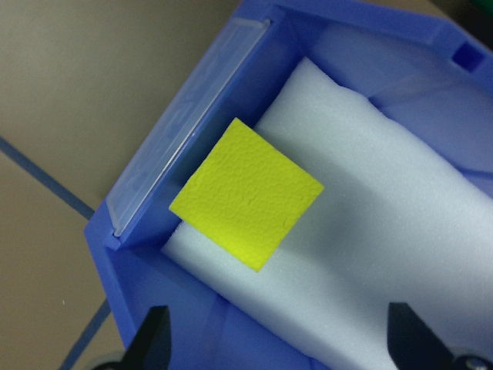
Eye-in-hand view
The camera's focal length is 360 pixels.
the yellow block near [244, 201] aperture needed:
5.9 cm
lens-to-yellow block near [244, 201] distance:
19.1 cm
